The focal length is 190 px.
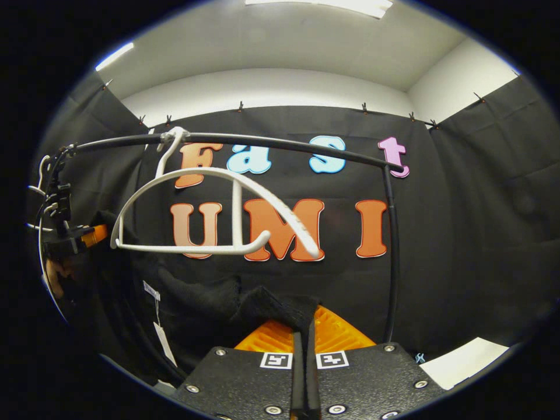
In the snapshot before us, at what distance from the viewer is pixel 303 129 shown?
976 millimetres

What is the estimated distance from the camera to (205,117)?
3.558 ft

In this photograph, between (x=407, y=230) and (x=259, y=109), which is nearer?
(x=407, y=230)

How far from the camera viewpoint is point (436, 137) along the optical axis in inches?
33.44

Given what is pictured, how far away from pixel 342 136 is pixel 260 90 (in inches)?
34.06

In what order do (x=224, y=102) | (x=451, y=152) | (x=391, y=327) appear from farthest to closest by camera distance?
(x=224, y=102)
(x=451, y=152)
(x=391, y=327)

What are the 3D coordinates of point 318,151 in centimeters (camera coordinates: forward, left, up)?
(29.1, -6.2, 11.0)

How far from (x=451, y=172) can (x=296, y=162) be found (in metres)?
0.977

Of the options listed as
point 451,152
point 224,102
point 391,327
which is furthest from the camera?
point 224,102

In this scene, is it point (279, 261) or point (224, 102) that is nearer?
point (279, 261)

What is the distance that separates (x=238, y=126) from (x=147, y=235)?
0.952 m

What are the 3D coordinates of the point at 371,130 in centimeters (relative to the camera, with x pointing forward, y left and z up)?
(91.8, -53.0, 54.1)

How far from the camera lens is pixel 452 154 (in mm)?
737

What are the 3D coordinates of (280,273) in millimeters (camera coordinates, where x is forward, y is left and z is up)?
(819, 3, -332)

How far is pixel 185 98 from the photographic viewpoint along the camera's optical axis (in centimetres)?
126.4

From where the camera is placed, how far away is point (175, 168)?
3.323 feet

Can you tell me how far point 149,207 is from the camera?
0.965 metres

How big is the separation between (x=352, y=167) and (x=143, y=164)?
1316mm

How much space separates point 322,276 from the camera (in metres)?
0.784

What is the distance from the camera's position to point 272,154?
0.987 m

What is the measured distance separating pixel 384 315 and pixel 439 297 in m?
0.388

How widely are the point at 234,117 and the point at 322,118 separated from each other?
1.834 feet

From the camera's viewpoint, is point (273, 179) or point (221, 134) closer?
point (221, 134)
